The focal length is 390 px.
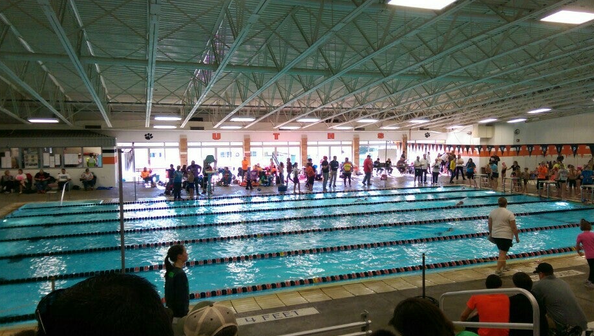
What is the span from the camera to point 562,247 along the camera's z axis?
759cm

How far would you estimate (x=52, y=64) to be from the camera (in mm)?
11228

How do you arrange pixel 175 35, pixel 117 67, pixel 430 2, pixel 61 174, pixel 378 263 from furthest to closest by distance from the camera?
pixel 61 174 > pixel 117 67 > pixel 175 35 > pixel 378 263 > pixel 430 2

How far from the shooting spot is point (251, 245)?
815cm

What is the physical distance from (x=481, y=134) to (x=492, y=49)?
1712cm

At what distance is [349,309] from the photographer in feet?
14.9

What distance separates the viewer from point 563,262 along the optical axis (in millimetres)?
6402

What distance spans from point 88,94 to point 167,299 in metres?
15.1

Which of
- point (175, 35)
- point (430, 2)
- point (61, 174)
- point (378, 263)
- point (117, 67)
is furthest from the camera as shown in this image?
point (61, 174)

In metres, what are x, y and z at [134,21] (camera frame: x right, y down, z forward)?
(-3.24, -2.93, 7.88)

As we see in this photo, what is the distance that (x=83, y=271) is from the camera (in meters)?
6.66

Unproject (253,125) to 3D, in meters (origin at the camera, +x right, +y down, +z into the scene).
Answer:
(-2.62, -2.56, 23.84)

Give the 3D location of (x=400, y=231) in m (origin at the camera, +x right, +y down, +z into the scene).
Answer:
(2.45, 1.49, 9.26)

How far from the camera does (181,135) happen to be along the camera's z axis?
22942mm

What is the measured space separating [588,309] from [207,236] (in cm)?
703

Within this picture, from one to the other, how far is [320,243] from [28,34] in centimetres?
771

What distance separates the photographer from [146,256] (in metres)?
7.53

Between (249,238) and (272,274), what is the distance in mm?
2508

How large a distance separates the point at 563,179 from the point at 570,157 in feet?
29.8

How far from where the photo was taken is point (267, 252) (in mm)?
7458

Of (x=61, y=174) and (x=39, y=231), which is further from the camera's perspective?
(x=61, y=174)

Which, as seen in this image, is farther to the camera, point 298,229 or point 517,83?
point 517,83

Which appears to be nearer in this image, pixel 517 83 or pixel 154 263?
pixel 154 263
